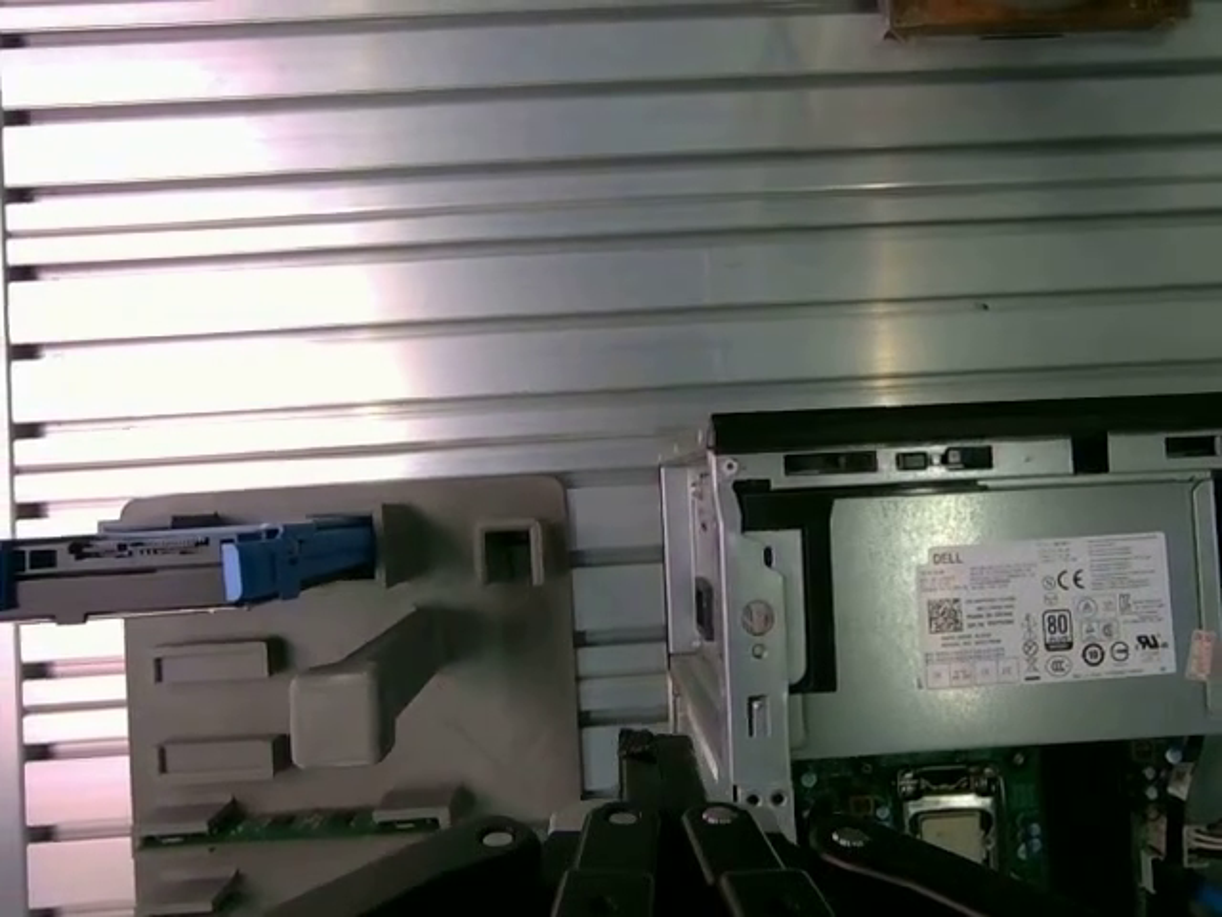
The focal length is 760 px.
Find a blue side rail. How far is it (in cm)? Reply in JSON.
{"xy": [117, 572], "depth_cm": 22.0}
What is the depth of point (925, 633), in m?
0.222
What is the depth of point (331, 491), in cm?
37.4
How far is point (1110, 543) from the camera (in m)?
0.224
